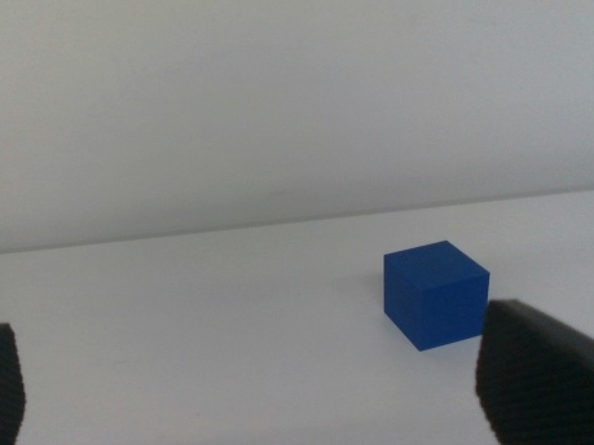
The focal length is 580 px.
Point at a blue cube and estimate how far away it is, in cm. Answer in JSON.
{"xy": [436, 282], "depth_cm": 38.8}
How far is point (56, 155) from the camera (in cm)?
60.6
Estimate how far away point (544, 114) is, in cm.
61.7
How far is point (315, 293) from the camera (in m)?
0.480
